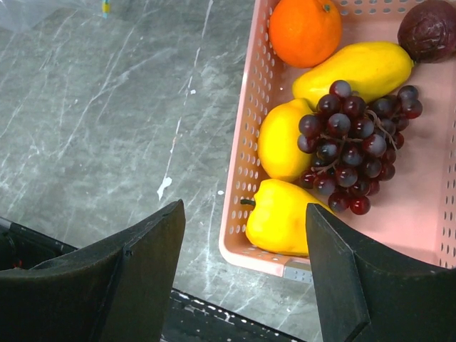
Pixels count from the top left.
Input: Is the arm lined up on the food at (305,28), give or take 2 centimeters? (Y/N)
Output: N
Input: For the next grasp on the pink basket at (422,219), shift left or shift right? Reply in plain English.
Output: Easy: right.
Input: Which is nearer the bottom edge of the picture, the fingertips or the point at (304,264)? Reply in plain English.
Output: The point at (304,264) is closer to the bottom edge than the fingertips.
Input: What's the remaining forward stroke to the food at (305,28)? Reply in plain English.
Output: About 21.1 centimeters along the axis.
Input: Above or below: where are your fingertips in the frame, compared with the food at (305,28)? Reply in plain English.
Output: In the frame, the fingertips are below the food at (305,28).
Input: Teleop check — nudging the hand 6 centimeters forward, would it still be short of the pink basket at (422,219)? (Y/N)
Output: Y
